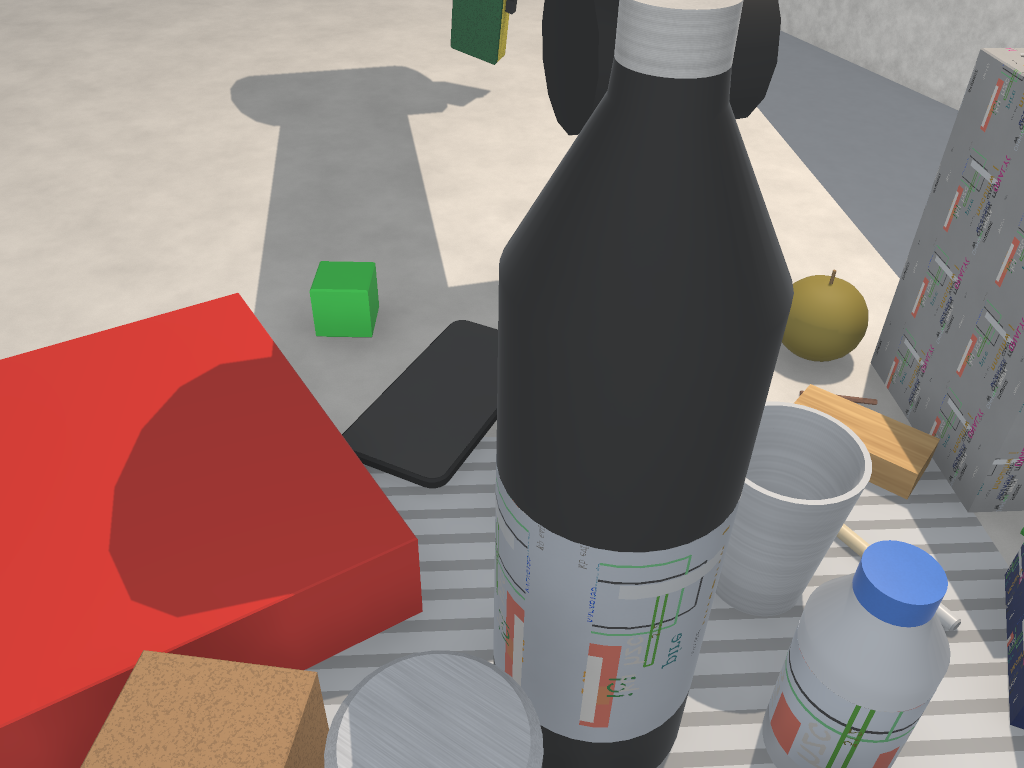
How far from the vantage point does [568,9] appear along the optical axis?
0.537m

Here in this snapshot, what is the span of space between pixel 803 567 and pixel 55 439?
1.271 ft

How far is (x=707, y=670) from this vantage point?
0.417 m

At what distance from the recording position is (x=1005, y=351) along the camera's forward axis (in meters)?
0.464

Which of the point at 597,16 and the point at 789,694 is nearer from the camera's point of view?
the point at 789,694

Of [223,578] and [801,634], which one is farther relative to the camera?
[223,578]

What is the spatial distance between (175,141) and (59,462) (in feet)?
1.832

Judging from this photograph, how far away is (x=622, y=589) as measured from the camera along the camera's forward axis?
0.284 m

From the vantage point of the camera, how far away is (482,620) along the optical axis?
1.433 ft

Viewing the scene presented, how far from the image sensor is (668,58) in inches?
8.12

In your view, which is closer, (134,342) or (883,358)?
(134,342)

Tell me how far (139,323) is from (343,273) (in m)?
0.145

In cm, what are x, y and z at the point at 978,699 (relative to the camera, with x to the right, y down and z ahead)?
(22.1, 15.0, 40.8)

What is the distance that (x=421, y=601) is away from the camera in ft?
1.423

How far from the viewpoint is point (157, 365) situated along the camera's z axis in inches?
19.86

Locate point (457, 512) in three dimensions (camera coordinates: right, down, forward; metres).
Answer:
(-0.031, 0.074, 0.495)

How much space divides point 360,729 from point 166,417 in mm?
267
